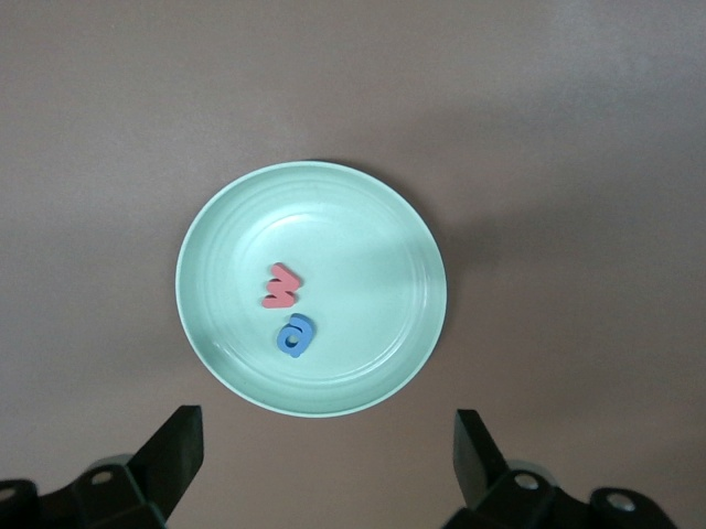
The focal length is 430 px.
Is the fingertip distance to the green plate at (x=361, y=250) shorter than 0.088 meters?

nope

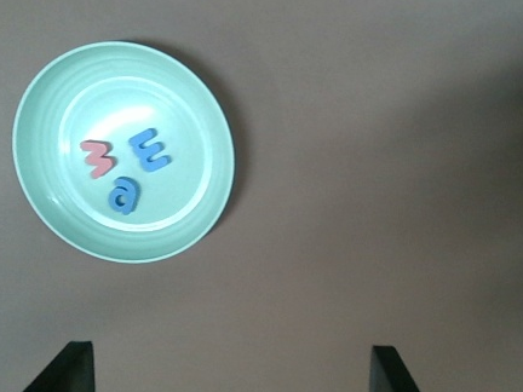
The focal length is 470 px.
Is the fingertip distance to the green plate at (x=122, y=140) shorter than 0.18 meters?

nope

